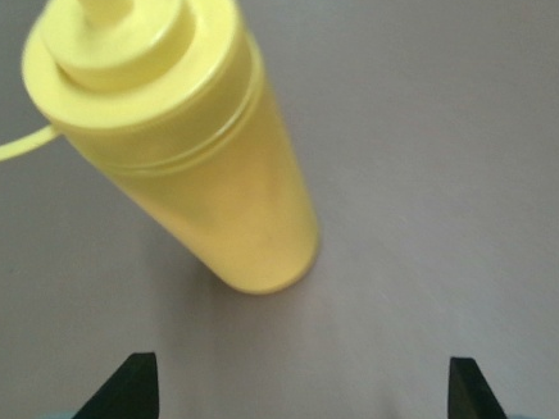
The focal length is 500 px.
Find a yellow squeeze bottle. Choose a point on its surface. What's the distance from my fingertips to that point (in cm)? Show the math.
Where the fingertips would meet: pixel (307, 368), depth ~ 16.4 cm
Yellow squeeze bottle: pixel (145, 67), depth ~ 12.5 cm
Forward = object depth - fingertip depth = 12.5 - 16.4 = -3.9 cm
Right of the fingertips ~ -3.9 cm
Down from the fingertips ~ -9.0 cm
Distance = sqrt(forward**2 + right**2 + down**2) = sqrt((-3.9)**2 + (-3.9)**2 + (-9.0)**2) = 10.6 cm
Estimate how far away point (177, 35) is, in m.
0.128
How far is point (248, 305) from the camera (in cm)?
26.8
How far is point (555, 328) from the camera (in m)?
0.248
